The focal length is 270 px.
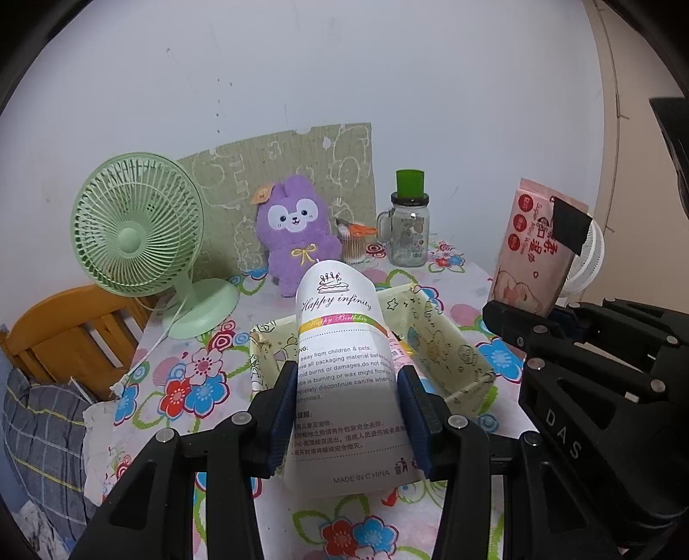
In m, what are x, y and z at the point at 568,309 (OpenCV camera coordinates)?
(0.114, 0.004, 0.101)

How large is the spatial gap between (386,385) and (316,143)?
506mm

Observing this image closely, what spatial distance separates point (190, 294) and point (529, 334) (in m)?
0.50

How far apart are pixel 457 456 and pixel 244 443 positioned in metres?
0.06

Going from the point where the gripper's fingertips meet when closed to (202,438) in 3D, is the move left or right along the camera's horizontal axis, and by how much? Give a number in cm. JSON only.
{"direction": "left", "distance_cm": 4.8}

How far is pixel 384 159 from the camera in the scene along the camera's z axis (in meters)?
0.51

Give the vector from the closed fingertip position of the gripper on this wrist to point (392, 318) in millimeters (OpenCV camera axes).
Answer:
(55, -14, 188)

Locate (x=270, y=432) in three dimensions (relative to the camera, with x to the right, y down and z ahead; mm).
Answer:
(-24, 41, 73)

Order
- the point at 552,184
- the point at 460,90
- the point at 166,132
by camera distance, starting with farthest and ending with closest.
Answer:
the point at 552,184 → the point at 460,90 → the point at 166,132

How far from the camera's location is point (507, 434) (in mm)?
230

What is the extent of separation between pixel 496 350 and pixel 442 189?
43.3 cm

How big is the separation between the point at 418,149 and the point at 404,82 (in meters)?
0.16

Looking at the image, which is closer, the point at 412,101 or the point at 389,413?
the point at 389,413

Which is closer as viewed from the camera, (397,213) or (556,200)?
(556,200)

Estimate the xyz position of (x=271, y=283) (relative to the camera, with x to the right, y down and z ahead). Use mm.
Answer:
(-153, -36, 522)

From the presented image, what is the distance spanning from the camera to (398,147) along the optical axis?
1.655 ft

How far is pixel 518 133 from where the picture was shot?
53.0 cm

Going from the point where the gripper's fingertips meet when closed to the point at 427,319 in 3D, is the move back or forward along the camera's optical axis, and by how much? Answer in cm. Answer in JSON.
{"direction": "forward", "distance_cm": 15.3}

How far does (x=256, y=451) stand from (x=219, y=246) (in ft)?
1.79

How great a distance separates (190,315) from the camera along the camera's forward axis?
0.43 meters

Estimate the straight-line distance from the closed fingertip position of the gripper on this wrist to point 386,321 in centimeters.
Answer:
19.1

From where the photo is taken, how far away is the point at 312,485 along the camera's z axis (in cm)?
8.4

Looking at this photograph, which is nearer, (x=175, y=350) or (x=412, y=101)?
(x=175, y=350)

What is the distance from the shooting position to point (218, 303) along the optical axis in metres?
0.45

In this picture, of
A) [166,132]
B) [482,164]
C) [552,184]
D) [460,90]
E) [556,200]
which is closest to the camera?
[556,200]

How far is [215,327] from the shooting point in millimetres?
427

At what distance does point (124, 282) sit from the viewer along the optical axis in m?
0.28
